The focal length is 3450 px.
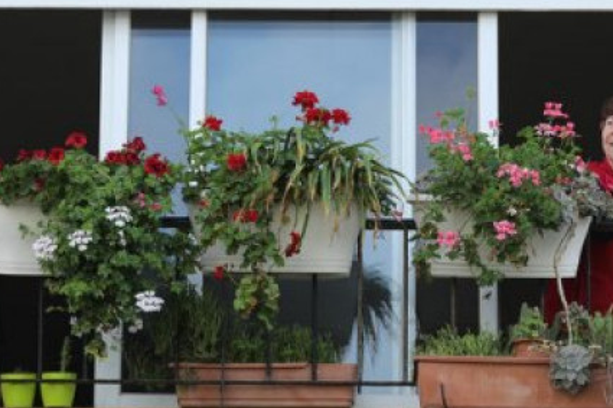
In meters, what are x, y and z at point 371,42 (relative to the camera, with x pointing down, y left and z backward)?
(-0.65, -0.26, -13.83)

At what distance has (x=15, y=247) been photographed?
496 inches

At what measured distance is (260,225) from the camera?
12389 mm

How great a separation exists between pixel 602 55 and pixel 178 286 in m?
3.12

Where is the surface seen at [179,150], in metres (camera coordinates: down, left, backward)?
(-0.21, 0.50, -13.62)

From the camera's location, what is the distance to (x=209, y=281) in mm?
13211

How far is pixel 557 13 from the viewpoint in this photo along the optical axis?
45.3 feet

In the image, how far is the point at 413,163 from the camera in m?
13.6

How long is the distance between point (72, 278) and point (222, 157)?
0.72 meters

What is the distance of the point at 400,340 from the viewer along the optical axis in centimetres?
1333

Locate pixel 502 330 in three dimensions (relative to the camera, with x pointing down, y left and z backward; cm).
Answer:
(49, -75, -1326)

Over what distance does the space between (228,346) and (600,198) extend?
1.49 meters

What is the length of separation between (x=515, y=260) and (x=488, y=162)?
37 cm

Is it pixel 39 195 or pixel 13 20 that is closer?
pixel 39 195

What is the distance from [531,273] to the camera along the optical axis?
41.3 ft

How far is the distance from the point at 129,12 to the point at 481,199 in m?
2.11

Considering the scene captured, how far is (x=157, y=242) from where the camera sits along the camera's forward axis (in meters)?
12.5

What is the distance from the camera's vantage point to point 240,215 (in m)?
12.3

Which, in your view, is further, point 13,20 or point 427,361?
point 13,20

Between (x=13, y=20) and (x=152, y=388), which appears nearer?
(x=152, y=388)

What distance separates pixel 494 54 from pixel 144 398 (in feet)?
6.49
